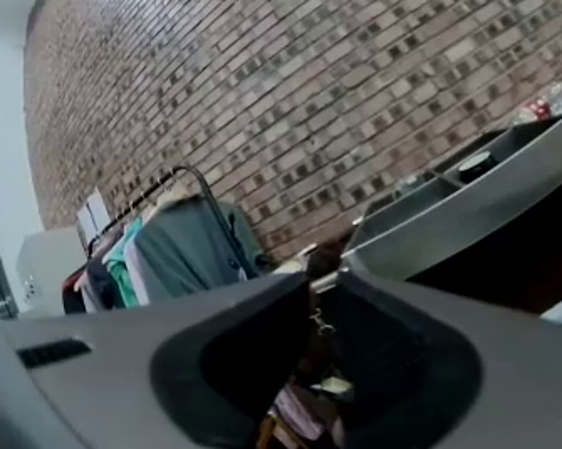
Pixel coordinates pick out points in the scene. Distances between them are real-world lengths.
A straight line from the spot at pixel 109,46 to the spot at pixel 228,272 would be 5.3 feet long.
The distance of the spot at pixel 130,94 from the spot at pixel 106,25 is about 2.3 feet.
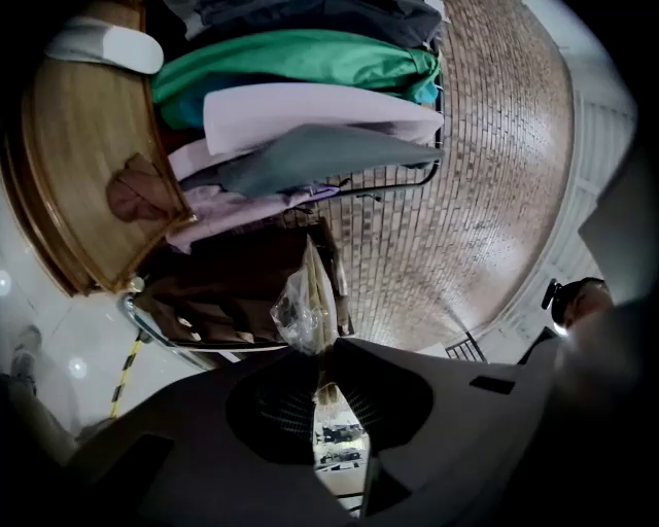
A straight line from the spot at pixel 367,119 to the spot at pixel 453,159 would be 2.8 feet long.
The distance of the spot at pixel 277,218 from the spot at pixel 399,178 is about 2.1 feet.
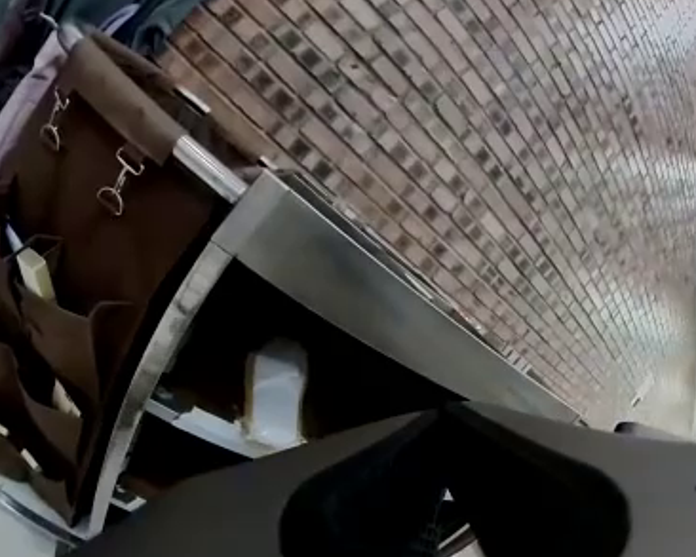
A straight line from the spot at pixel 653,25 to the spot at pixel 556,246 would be 4.0 feet long.
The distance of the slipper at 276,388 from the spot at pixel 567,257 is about 3.6 feet.
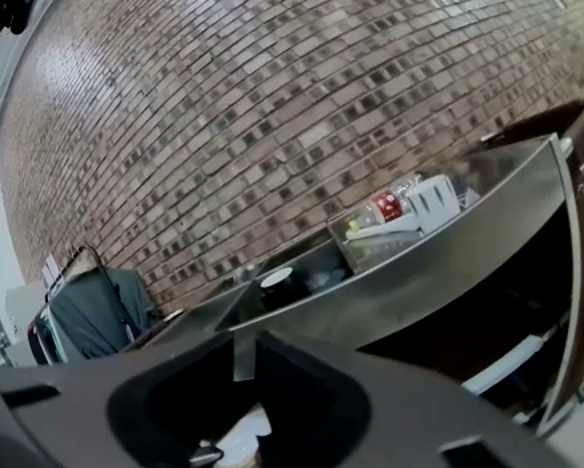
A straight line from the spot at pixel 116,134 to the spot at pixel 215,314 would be 3.3 feet long.
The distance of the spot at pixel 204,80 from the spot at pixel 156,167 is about 1.4 feet.
